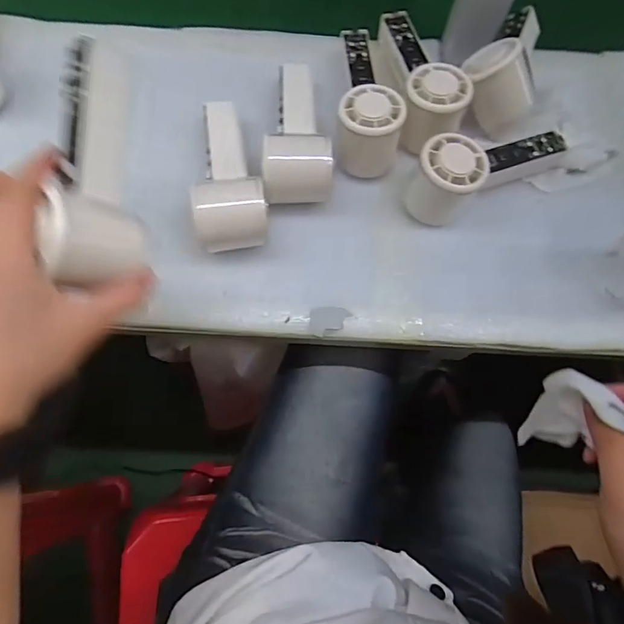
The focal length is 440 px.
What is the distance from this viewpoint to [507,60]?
0.38 meters

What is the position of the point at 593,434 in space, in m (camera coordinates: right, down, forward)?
(0.179, 0.078, 0.279)

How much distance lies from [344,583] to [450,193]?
0.32 metres

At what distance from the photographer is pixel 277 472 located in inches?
16.01

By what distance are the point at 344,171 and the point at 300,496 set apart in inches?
11.98

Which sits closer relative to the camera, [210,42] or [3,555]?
[3,555]

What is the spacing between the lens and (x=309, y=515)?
390mm

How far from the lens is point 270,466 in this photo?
409 mm

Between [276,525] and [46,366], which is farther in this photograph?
[276,525]

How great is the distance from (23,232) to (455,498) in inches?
19.86

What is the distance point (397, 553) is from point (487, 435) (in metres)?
0.23

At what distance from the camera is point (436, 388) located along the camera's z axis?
1122 millimetres

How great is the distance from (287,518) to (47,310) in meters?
0.27

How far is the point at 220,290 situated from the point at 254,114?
18.6cm

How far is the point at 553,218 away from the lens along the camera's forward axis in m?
0.42

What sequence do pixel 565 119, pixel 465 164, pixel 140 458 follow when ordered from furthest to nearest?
pixel 140 458
pixel 565 119
pixel 465 164

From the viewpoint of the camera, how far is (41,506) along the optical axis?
2.783 ft

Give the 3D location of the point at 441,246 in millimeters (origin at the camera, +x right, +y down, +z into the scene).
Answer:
(118, -60, 401)

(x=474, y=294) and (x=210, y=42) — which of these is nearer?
(x=474, y=294)

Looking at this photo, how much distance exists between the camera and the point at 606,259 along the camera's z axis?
0.41m

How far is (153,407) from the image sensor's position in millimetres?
1006

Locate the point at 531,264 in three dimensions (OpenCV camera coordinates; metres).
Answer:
(0.209, -0.045, 0.418)

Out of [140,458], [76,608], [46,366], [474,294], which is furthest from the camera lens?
[140,458]
